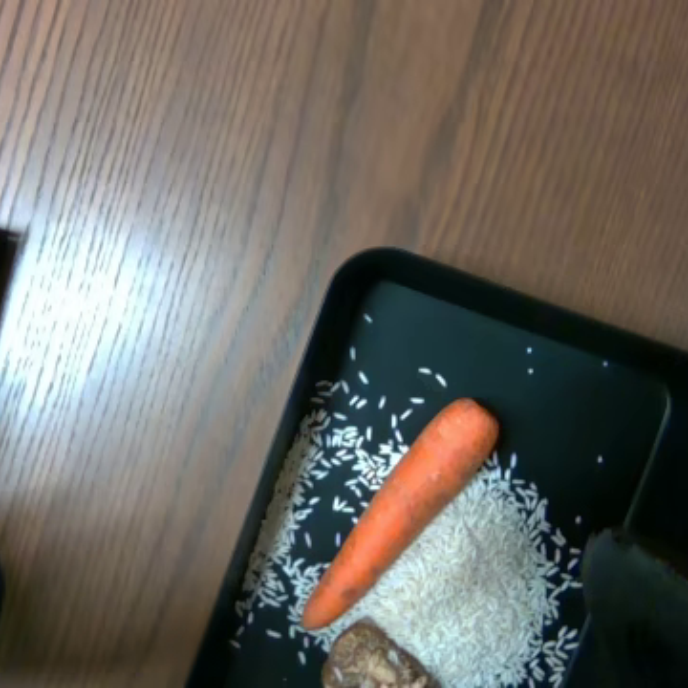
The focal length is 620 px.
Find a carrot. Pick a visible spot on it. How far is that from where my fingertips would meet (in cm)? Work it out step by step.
Where the fingertips would meet: pixel (287, 565), depth ≈ 9.5 cm
Carrot: pixel (430, 476), depth ≈ 28.0 cm
Ahead = object depth − fingertip depth = 28.0 − 9.5 = 18.5 cm
Right of the fingertips ≈ 6.3 cm
Down from the fingertips ≈ 2.6 cm
Distance = √(ahead² + right² + down²) = √(18.5² + 6.3² + 2.6²) = 19.7 cm
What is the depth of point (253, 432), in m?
0.312
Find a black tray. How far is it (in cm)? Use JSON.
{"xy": [622, 411], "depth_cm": 29.8}
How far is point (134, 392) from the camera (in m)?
0.313
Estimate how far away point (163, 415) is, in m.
0.313
